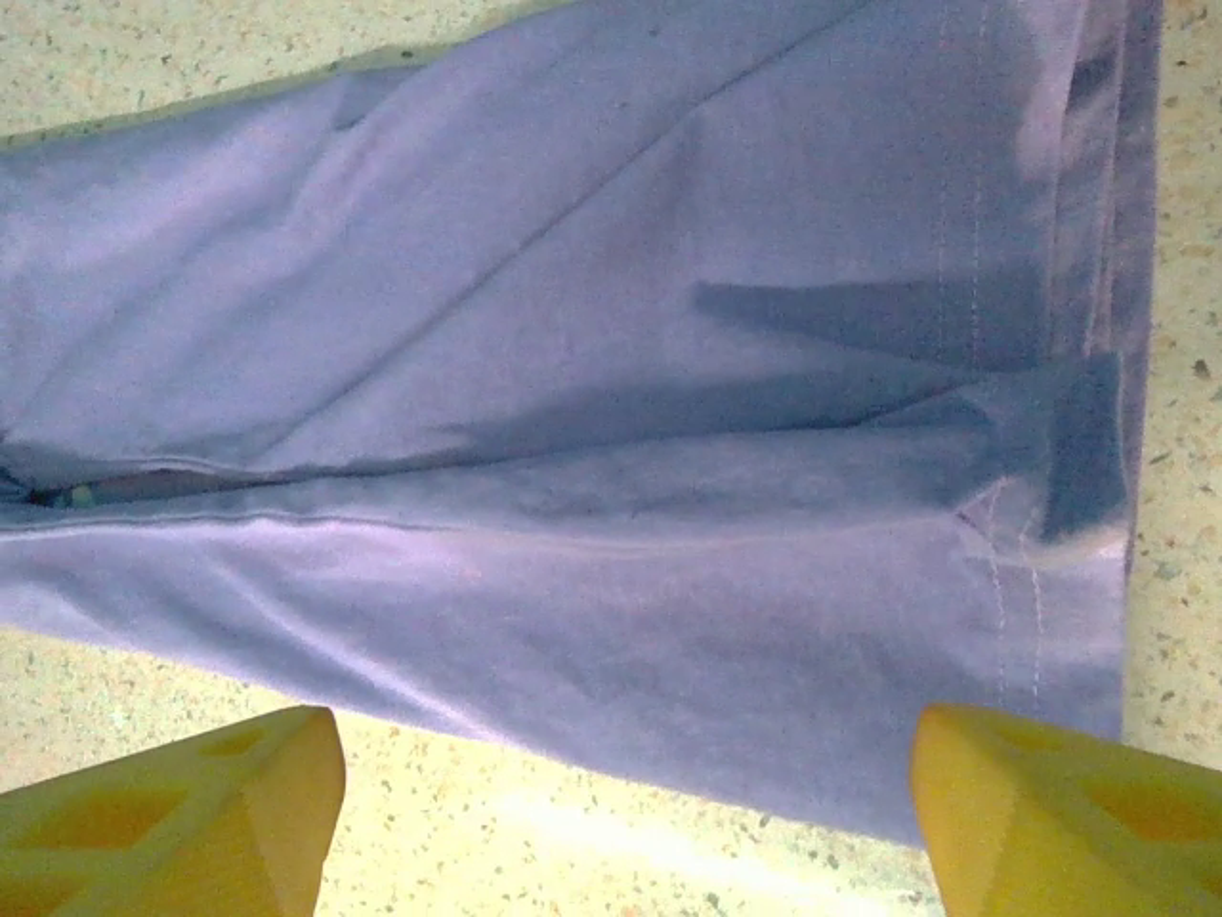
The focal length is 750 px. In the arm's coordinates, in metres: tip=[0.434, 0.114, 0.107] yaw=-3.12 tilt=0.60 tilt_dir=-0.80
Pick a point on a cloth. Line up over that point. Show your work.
Cloth: at (625, 390)
Where the gripper would land: (788, 597)
Error right in the image: about -0.042 m
Error up in the image: about 0.051 m
Image right, in the arm's axes = (cos(yaw), sin(yaw)) = (cos(-3.12), sin(-3.12)) = (-1.000, -0.022)
Image up, in the arm's axes = (-sin(yaw), cos(yaw)) = (0.022, -1.000)
Move = error right * image right + error up * image up = -0.042 * (-1.000, -0.022) + 0.051 * (0.022, -1.000) = (0.043, -0.050) m
New position = tip + move = (0.434, 0.114) + (0.043, -0.050) = (0.477, 0.064) m
Distance to move = sqrt(0.043^2 + (-0.050)^2) = 0.066 m
Lined up before the move (within 0.02 m)? 0.066 >= 0.02, so no
